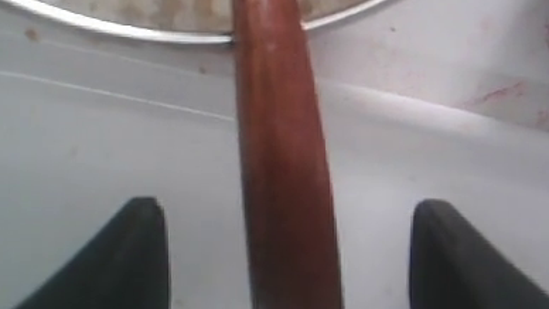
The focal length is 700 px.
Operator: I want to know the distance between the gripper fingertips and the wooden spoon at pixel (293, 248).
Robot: 0.014 meters in a straight line.
